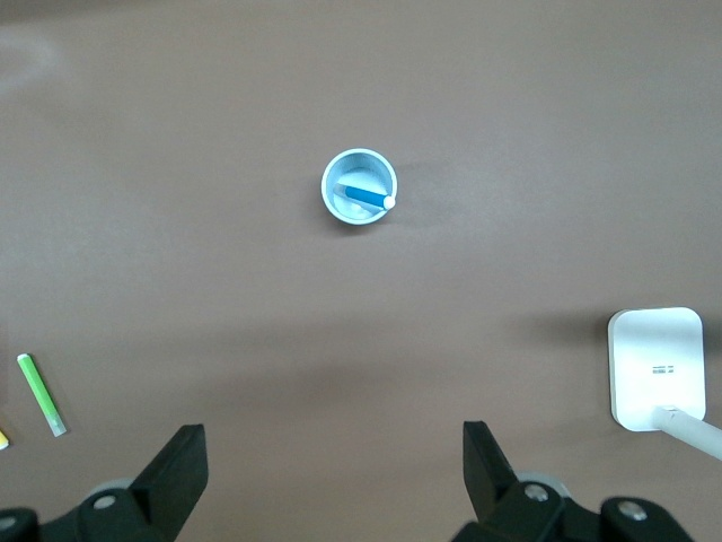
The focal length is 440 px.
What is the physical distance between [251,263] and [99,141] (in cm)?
28.4

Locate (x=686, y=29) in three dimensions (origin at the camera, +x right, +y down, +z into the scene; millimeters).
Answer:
(432, -325, 581)

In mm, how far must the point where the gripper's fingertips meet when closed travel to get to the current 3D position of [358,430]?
496

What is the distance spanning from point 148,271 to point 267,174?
0.742 ft

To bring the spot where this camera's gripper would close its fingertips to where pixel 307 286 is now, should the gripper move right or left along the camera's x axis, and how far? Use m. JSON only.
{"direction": "left", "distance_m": 0.069}

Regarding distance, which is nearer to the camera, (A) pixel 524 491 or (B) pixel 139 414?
(A) pixel 524 491

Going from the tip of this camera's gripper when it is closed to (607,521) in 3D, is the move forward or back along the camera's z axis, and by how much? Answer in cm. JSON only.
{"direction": "back", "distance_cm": 6.9}

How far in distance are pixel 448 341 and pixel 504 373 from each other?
92 mm

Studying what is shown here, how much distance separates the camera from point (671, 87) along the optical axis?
1.922 ft

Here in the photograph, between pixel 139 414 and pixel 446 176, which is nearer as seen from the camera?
pixel 446 176

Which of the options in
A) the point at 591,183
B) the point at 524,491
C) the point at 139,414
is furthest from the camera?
the point at 139,414

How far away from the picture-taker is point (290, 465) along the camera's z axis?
2.094ft

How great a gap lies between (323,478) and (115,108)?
61.5 cm

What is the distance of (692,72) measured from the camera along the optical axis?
584mm

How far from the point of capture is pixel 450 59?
0.598 meters

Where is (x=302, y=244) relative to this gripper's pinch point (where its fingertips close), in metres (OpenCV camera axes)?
(-0.076, -0.100, 0.457)

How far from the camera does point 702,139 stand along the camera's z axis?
587 millimetres

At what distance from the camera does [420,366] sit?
0.621 metres

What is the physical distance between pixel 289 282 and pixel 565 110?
0.451 meters

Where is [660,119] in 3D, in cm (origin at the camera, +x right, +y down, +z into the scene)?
(40.4, -20.9, 58.9)

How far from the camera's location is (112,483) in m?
0.654

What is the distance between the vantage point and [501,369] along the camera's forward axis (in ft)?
2.021

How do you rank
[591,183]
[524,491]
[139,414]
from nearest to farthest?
[524,491], [591,183], [139,414]

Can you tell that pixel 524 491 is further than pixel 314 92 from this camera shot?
No

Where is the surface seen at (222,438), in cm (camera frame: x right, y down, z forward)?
(-20.8, 24.5, 64.1)

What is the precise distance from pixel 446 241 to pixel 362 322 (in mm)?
164

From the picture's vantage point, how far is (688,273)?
596 millimetres
